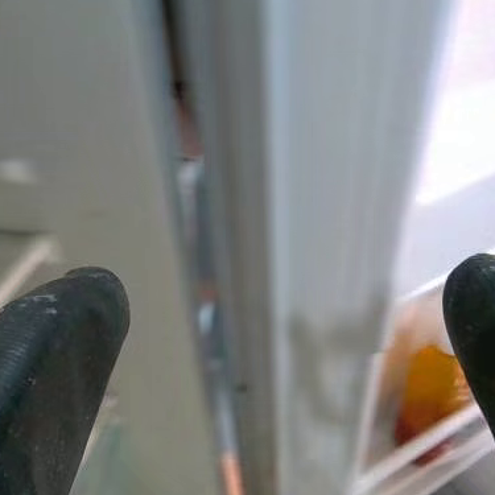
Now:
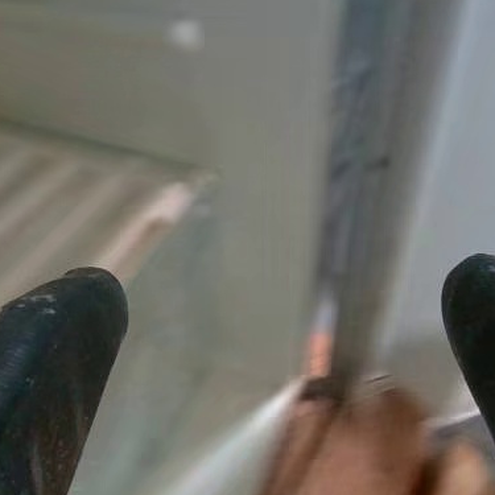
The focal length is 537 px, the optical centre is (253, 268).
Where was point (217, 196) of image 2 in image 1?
[119, 413]
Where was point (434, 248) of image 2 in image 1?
[299, 437]
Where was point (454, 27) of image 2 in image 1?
[272, 311]
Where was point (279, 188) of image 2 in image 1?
[168, 405]
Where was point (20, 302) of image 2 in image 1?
on the gripper
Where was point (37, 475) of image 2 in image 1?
on the gripper
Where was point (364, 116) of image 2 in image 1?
[223, 360]
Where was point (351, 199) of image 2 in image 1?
[228, 407]
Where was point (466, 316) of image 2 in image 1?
on the gripper
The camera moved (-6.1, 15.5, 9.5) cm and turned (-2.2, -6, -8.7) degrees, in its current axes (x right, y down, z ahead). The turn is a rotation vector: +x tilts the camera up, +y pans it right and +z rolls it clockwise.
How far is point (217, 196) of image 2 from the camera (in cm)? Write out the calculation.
Same point in image 1: (119, 413)
Lens distortion: small
Without the rotation = (119, 413) rotated by (2.2, 6, 8.7) degrees = (160, 371)
Shift in y = 371 − 196 = 175 px
Pixels from centre = 371 − 268 = 103 px
Depth = (focal length × move down − pixels from centre × move ahead) ÷ shift = (537 × 15.5 − 103 × 9.5) ÷ 175 = (8323.5 − 978.5) ÷ 175 = 7345 ÷ 175 = 42.0 cm
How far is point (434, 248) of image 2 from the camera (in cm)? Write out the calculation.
Same point in image 1: (299, 437)
Lens distortion: small
Without the rotation = (299, 437) rotated by (2.2, 6, 8.7) degrees = (331, 426)
Shift in y = 426 − 248 = 178 px
Pixels from centre = 426 − 268 = 158 px
Depth = (focal length × move down − pixels from centre × move ahead) ÷ shift = (537 × 15.5 − 158 × 9.5) ÷ 178 = (8323.5 − 1501) ÷ 178 = 6822.5 ÷ 178 = 38.3 cm
